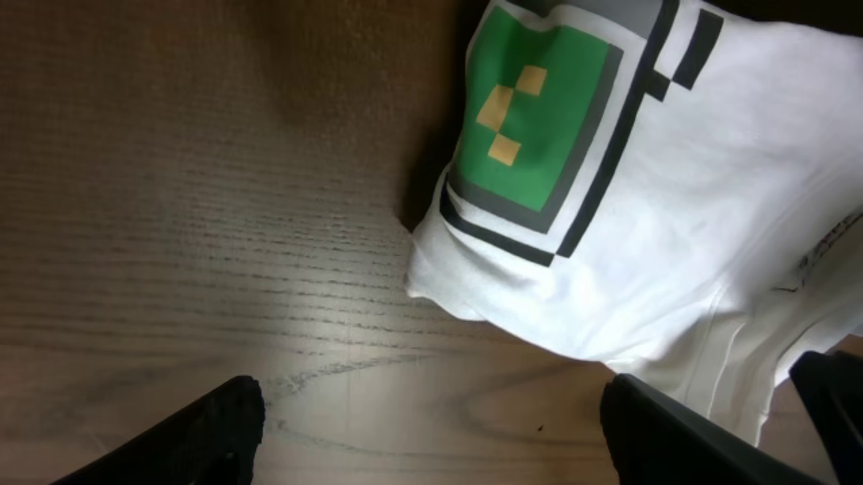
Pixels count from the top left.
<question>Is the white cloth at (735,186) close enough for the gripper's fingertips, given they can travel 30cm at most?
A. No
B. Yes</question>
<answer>B</answer>
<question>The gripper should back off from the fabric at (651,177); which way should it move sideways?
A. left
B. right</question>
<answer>A</answer>
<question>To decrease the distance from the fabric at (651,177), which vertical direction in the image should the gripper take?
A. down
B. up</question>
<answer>B</answer>
